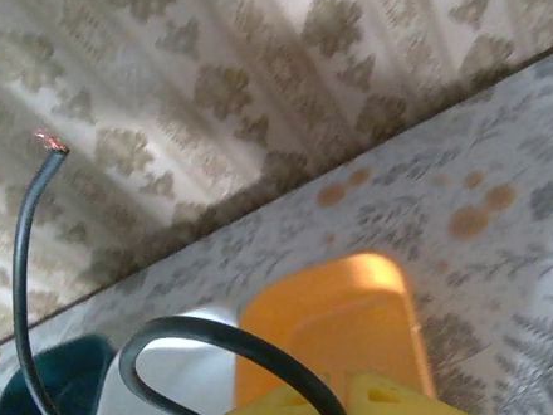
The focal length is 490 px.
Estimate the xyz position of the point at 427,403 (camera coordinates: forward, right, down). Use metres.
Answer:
(0.075, 0.024, 0.031)

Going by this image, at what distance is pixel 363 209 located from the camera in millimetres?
555

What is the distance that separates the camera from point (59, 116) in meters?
0.56

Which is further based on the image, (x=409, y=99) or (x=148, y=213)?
(x=148, y=213)

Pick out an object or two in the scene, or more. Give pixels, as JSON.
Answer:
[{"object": "black cable", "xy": [210, 337]}]

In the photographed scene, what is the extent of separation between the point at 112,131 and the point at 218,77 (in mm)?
137

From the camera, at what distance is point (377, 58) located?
54.9 centimetres

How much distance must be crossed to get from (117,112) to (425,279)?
377 millimetres

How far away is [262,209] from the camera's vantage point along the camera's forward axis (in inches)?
25.68

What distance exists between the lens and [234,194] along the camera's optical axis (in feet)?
2.16

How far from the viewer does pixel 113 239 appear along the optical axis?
2.262 feet

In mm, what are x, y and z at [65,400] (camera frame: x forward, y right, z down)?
(619, -254, 234)

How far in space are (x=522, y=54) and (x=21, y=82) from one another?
558 mm

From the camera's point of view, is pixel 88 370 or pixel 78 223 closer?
pixel 88 370

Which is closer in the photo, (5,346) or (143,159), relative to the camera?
(143,159)

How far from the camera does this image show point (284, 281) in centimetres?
48.3

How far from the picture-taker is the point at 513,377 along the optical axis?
0.36 meters

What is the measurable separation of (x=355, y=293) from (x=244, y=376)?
5.34 inches
